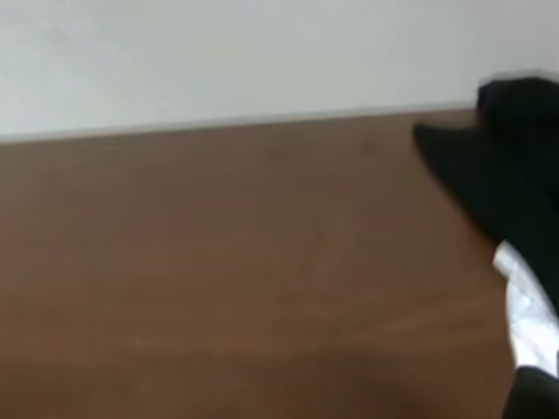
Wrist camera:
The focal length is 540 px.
In the actual world, the spot at <463, 303> is how far from the spot at <501, 60> (cm)?
33.5 cm
the depth at the spot at <426, 4> (cm)?
54.8 cm
Which one's nearer, the spot at <463, 303> or the spot at <331, 411>?
The spot at <331, 411>
